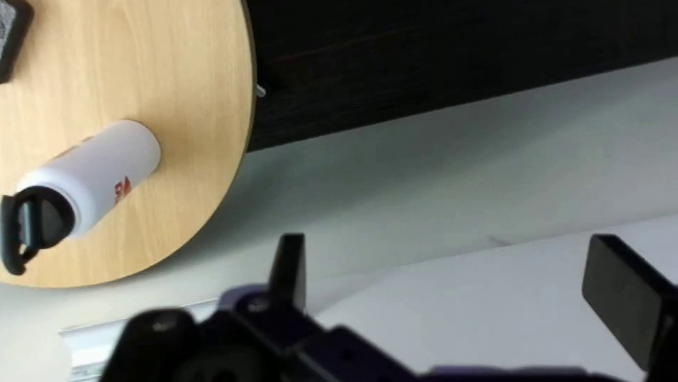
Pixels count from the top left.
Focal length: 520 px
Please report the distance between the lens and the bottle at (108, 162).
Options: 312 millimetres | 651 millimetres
651 millimetres
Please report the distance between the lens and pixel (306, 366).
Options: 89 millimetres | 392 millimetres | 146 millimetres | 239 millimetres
89 millimetres
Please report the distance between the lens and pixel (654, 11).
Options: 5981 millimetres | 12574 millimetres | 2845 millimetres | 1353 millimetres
1353 millimetres
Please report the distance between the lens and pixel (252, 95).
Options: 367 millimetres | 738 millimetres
738 millimetres
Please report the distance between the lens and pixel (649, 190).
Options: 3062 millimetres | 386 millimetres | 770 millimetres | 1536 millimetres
770 millimetres
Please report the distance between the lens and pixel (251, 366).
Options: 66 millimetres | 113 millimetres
113 millimetres
